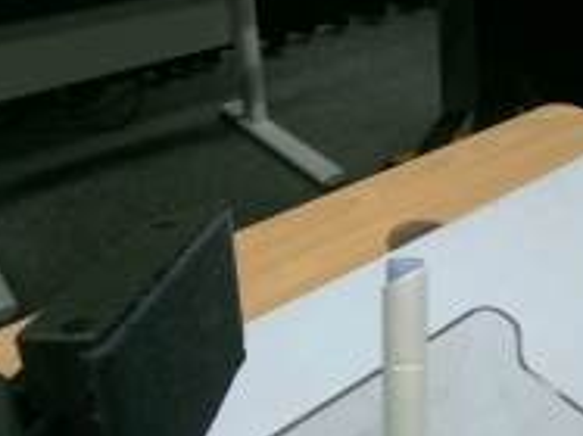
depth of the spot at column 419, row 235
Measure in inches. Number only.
17.4
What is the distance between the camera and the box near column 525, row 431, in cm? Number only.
20.9
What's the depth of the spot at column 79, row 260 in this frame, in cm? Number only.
151.9
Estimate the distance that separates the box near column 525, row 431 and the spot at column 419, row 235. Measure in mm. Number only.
241
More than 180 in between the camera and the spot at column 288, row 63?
No.
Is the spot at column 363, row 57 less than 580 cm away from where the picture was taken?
Yes.
